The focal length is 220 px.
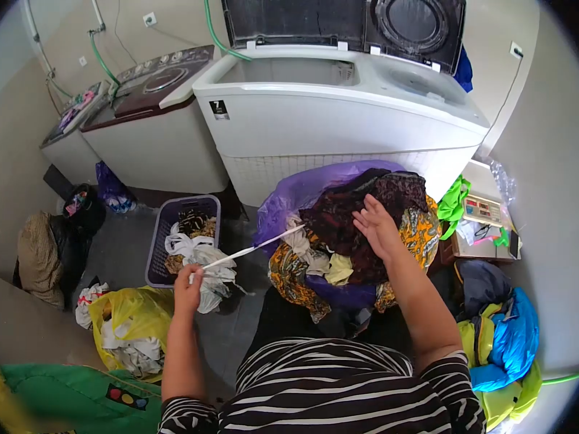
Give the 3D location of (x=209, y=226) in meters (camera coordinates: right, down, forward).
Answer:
(-0.453, 0.053, 1.203)

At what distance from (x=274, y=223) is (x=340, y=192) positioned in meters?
0.179

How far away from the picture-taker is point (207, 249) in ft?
3.240

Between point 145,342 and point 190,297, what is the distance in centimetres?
68.2

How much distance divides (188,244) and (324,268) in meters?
0.824

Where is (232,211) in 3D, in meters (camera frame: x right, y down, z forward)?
(-0.382, -0.038, 1.465)

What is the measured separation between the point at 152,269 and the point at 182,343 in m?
0.876

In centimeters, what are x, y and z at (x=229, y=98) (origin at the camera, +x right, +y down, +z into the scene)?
(-17.4, -35.4, 57.4)

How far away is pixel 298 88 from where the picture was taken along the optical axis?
0.519m

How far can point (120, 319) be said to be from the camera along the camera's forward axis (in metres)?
0.680

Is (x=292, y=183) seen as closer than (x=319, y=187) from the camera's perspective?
No

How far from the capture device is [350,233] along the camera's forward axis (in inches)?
20.27

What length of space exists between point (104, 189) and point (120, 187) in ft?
0.501

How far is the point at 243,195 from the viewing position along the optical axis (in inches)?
42.65

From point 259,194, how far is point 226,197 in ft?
1.693

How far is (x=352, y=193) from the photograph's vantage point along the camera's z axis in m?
0.503

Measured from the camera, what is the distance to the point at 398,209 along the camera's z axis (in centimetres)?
45.9

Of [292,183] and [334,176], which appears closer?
[334,176]

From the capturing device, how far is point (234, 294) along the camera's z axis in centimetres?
121.8

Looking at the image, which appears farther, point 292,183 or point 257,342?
point 292,183

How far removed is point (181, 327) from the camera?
1.243 ft
